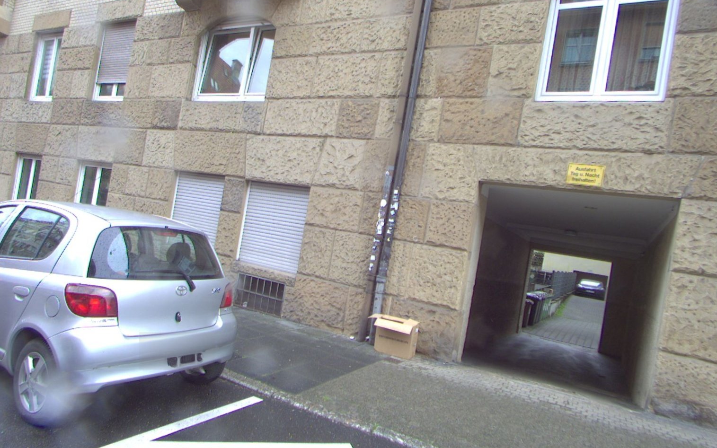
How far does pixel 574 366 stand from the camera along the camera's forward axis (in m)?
10.0

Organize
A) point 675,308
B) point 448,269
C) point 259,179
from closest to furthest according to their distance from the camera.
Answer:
point 675,308
point 448,269
point 259,179

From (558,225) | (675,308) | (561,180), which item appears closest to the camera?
(675,308)

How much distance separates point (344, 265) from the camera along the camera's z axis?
23.3 feet

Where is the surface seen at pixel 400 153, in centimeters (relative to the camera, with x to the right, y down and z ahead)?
(60, -98, 682)

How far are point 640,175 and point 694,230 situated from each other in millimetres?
778

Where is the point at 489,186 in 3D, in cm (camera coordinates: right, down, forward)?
(185, -51, 676)

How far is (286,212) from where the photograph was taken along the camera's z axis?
7.84 m

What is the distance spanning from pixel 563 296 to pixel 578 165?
76.2ft

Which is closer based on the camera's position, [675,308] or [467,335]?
[675,308]

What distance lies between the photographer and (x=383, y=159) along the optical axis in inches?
275

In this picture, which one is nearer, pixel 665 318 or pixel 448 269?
pixel 665 318

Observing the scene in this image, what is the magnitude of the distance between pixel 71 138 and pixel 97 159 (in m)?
1.27

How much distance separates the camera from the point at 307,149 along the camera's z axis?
7.58 m

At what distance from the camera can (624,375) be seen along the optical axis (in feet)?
33.2

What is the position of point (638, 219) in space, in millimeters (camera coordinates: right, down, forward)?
(4291, -64, 7422)

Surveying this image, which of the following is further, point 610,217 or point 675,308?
point 610,217

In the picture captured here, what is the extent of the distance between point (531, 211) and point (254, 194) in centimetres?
494

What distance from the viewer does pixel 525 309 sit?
594 inches

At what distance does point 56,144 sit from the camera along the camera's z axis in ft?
36.7

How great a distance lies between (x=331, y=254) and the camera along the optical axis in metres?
7.24

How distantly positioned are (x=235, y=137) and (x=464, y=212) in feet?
14.5

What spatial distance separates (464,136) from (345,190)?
193cm
